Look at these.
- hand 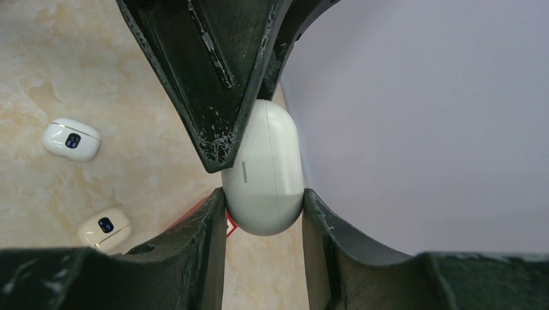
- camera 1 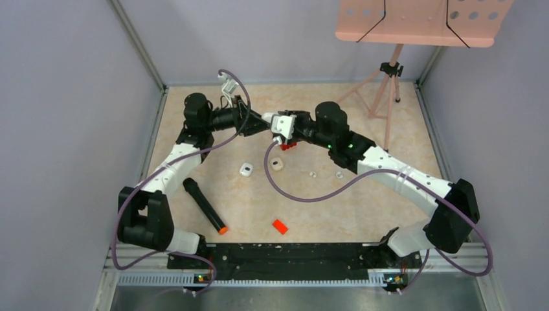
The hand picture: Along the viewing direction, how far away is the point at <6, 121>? 30.2cm
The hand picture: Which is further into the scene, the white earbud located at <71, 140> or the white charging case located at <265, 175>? the white earbud
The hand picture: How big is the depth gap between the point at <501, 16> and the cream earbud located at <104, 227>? 11.1cm
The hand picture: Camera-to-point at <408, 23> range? 52.2cm
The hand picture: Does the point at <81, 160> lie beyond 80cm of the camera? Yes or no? no
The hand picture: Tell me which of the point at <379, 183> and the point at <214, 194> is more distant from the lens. the point at <379, 183>
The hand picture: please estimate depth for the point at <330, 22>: 63.2cm
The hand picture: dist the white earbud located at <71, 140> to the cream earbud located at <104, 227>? 10.8cm
